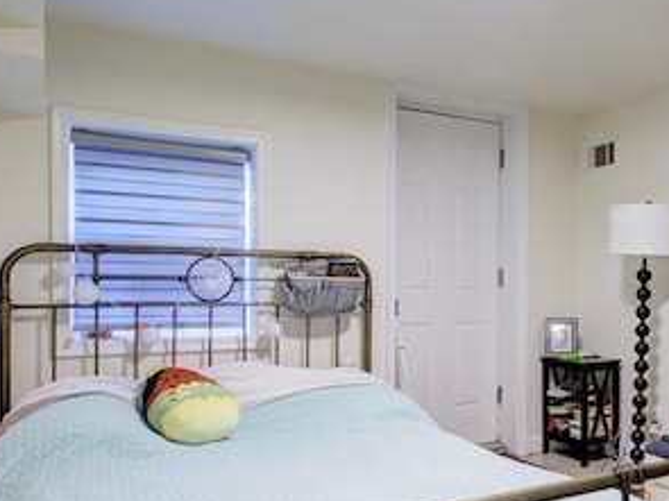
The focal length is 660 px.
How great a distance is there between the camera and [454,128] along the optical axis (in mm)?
4191

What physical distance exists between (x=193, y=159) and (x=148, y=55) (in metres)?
0.50

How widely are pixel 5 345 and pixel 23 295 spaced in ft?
0.75

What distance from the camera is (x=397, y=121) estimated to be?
4.04 metres

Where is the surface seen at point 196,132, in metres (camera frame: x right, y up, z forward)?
(-0.62, 0.55, 3.44)

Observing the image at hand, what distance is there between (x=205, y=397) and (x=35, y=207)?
126 centimetres

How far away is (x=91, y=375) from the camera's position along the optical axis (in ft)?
10.4

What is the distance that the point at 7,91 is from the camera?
2.89 meters

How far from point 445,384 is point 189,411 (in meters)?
1.99

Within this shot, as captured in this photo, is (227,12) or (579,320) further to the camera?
(579,320)

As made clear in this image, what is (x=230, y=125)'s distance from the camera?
11.5 feet

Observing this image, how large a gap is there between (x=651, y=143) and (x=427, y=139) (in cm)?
135

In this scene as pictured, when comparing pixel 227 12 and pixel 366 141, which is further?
pixel 366 141

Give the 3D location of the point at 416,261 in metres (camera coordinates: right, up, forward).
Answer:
(0.51, -0.07, 4.00)

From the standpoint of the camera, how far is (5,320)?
3.06 meters

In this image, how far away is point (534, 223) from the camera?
13.5 ft

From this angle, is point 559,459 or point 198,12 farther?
point 559,459

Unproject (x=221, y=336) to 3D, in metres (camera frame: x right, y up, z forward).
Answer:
(-0.52, -0.43, 3.39)

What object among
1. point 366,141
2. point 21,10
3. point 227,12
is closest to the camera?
point 21,10

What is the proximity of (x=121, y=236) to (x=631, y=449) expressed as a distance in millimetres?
2936

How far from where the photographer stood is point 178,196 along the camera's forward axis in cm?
346

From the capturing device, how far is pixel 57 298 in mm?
3197

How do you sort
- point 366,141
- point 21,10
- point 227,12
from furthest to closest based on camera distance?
point 366,141 → point 227,12 → point 21,10
